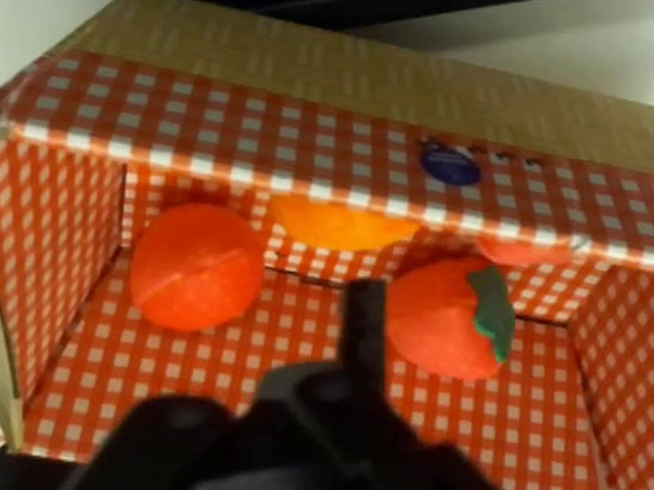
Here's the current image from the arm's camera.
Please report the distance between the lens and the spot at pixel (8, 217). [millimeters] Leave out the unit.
261
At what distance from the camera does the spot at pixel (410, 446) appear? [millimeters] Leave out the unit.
105
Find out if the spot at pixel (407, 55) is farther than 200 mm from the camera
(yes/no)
yes
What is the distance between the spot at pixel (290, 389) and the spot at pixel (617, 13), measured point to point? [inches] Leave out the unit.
11
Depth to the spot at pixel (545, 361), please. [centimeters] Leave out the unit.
40
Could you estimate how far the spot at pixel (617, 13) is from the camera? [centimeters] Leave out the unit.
36
